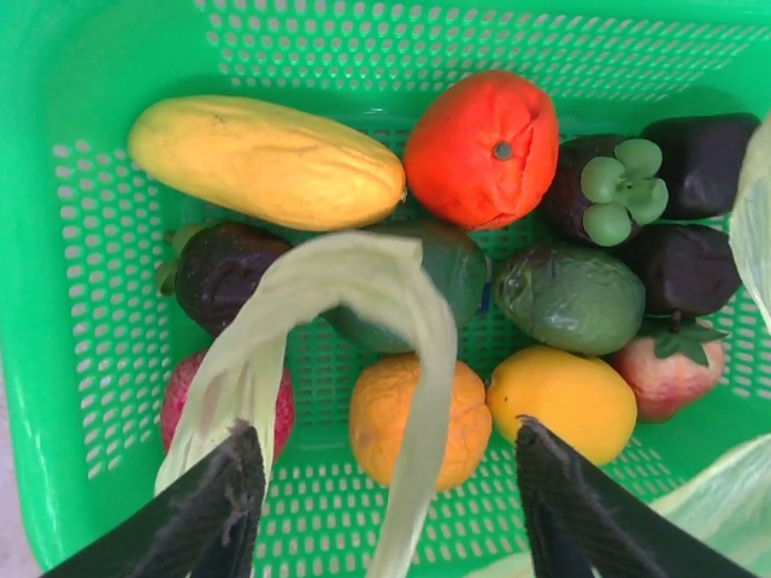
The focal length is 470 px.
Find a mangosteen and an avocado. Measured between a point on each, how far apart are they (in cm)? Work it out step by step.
Mangosteen: at (602, 186), depth ≈ 21.9 cm
Avocado: at (566, 295), depth ≈ 22.8 cm
Difference in the image plane ≈ 5.3 cm
Depth difference = 22.8 − 21.9 = 0.9 cm
Distance = √(difference in the image plane² + depth difference²) = √(5.3² + 0.9²) = 5.4 cm
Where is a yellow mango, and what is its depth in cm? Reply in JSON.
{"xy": [266, 163], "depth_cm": 20.1}
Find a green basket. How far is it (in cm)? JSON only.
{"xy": [72, 302], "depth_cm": 17.5}
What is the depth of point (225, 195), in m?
0.211
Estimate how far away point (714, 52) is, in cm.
21.6
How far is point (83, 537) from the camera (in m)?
0.180
